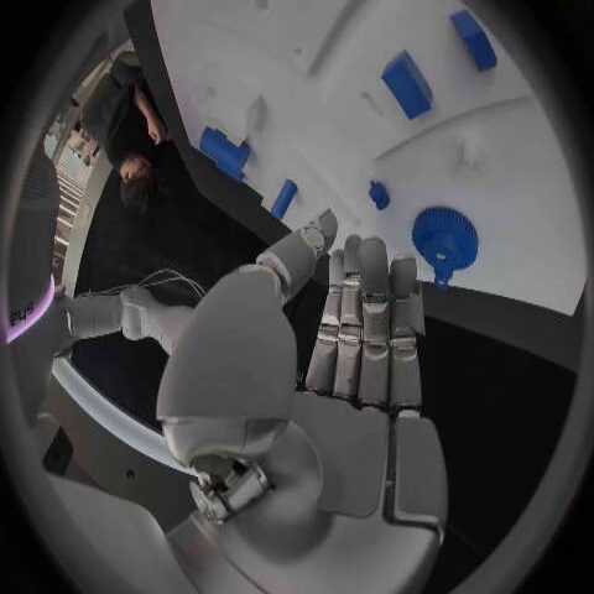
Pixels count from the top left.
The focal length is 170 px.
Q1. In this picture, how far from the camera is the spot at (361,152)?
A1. 106 millimetres

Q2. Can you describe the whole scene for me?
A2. Seen through a round, wide-angle view, a grey robotic hand with jointed fingers stretches toward a white surface. Blue pieces of different shapes, including blocks, cylinders and a gear-like wheel, are spread across it. Off to the left there are other robot parts, a glowing purple strip and a person with dark hair.

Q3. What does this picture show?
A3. A grey robotic hand reaches toward a white surface with several blue parts on it, while a person in dark clothing is visible off to the side.

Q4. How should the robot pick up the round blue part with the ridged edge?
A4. Gently, gripping opposite sides of its rim.

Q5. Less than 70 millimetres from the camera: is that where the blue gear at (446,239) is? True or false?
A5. False

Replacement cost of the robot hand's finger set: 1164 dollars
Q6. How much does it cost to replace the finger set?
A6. 1164 dollars

